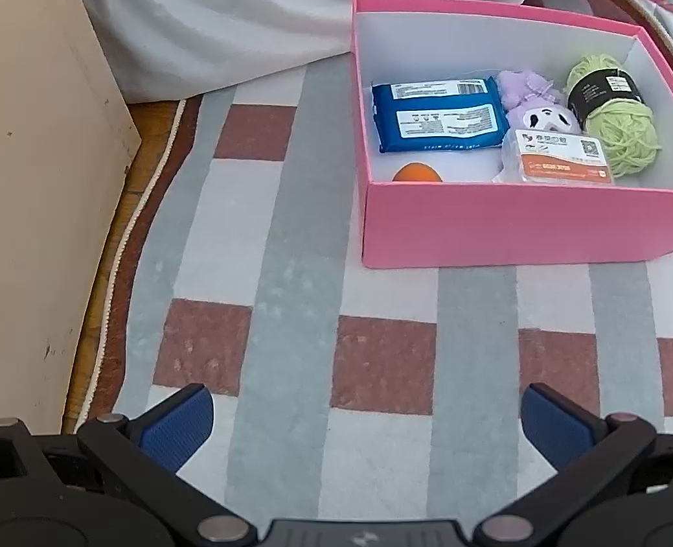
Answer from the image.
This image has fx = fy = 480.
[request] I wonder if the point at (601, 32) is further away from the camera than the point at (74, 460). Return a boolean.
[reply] True
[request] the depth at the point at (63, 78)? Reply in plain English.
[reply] The point at (63, 78) sits 0.285 m from the camera.
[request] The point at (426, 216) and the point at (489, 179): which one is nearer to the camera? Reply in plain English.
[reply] Looking at the point at (426, 216) and the point at (489, 179), what sits nearer the lens is the point at (426, 216).
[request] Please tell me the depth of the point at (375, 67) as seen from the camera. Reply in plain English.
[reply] The point at (375, 67) appears at a camera distance of 0.423 m.
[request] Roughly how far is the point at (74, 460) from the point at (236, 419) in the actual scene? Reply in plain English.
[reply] The straight-line distance between the point at (74, 460) and the point at (236, 419) is 0.244 m.
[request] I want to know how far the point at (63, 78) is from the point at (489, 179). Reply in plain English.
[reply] Between the point at (63, 78) and the point at (489, 179), the distance is 0.351 m.
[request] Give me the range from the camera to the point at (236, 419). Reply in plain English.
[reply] The estimated depth of the point at (236, 419) from the camera is 0.318 m.
